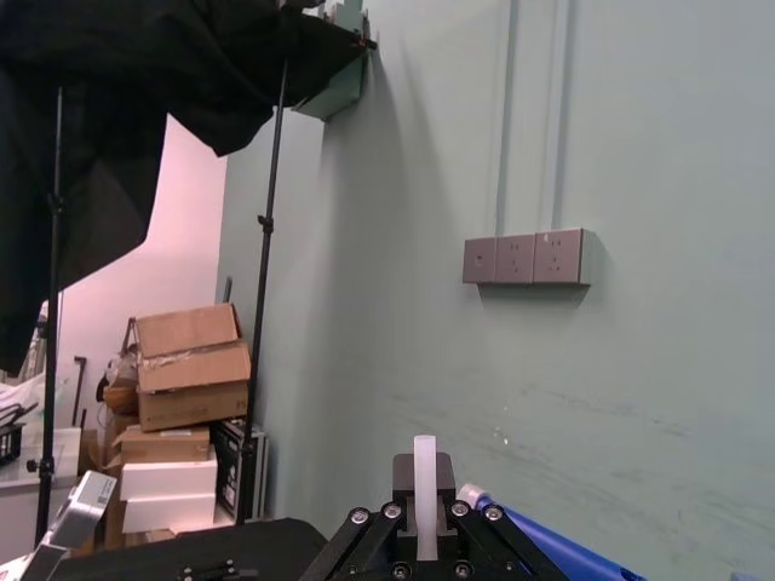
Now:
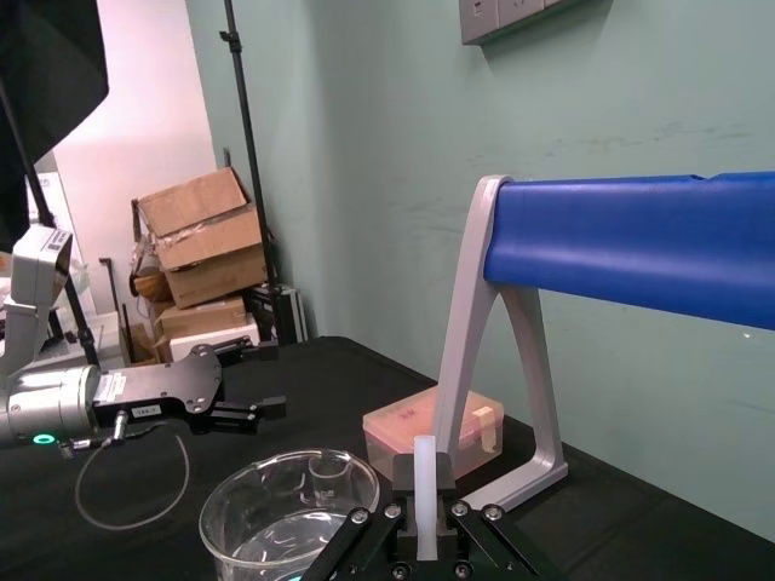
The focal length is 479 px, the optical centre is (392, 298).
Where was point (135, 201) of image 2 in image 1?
[132, 319]
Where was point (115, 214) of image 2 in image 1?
[103, 315]
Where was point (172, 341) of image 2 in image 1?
[126, 466]
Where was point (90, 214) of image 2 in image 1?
[81, 313]
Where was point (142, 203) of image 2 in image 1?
[139, 323]
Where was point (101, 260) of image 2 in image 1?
[75, 358]
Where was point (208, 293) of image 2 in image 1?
[177, 420]
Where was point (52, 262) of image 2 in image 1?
[99, 516]
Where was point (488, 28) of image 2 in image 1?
[485, 278]
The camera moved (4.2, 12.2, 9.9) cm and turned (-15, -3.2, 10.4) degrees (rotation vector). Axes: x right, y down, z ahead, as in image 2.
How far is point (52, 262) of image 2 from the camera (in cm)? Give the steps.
In image 1: (99, 516)
Lens distortion: small
Corrected for the turn = (99, 516) rotated by (15, 3.2, -10.4) degrees = (186, 415)
Shift in y = 415 - 262 = 153 px
Pixels from centre = 415 - 298 = 117 px
Depth = (focal length * move down - pixels from centre * move ahead) / shift = (479 * 12.2 - 117 * 9.9) / 153 = (5843.8 - 1158.3) / 153 = 4685.5 / 153 = 30.6 cm
